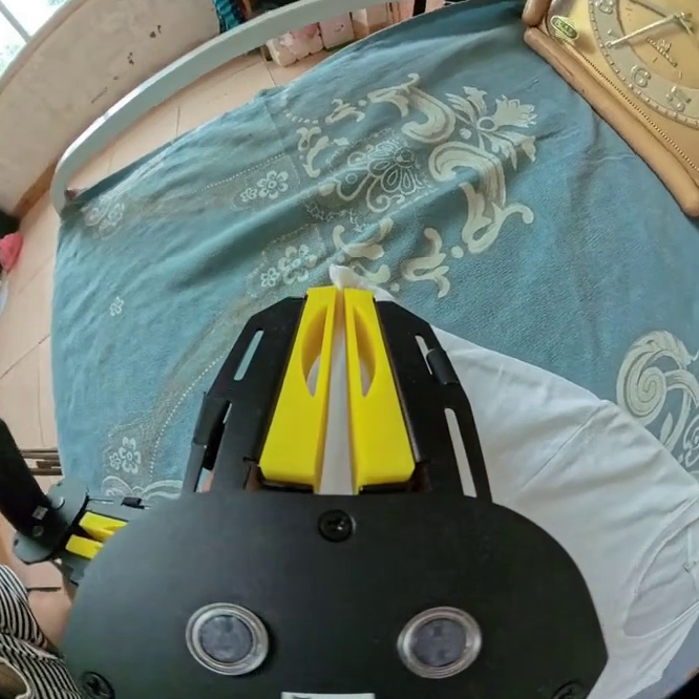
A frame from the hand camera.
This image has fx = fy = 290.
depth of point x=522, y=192 About 8.6 in.
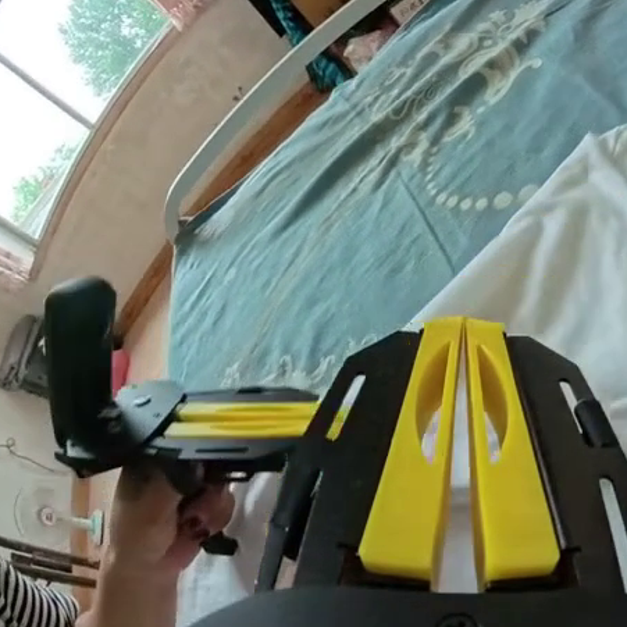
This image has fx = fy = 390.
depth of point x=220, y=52 About 93.1 in.
